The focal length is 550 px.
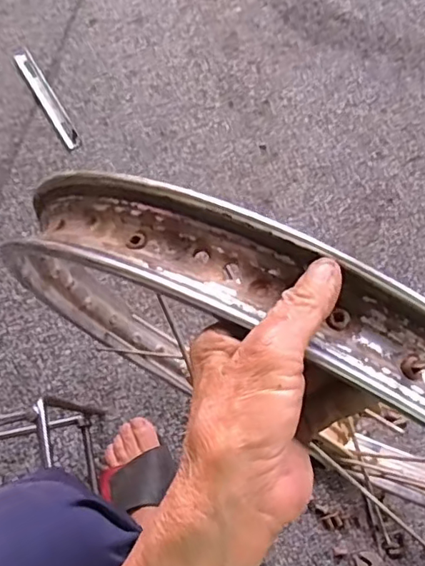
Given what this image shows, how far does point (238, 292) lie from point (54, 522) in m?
0.14

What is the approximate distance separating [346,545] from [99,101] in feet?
2.30

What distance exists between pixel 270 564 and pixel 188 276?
499 millimetres

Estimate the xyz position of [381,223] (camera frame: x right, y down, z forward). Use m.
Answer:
(0.235, -0.075, 0.772)

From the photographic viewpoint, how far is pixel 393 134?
0.82 m

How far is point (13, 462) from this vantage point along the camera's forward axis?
27.64 inches

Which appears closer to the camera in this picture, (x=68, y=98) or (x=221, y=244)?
(x=221, y=244)

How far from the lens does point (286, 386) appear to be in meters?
0.21

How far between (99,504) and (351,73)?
2.499 ft

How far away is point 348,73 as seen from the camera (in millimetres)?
865

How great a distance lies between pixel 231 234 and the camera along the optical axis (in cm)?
27.5

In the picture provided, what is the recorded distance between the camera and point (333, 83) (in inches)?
33.93

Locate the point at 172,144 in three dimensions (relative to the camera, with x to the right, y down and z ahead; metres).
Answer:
(-0.050, -0.182, 0.849)

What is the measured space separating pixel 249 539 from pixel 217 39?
32.58 inches

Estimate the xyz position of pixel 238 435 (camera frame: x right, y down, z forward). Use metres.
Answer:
(0.010, 0.058, 0.202)

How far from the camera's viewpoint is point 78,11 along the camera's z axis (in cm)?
94.4

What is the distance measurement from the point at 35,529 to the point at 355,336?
171mm

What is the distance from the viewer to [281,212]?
0.79m

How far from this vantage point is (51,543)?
0.787 feet
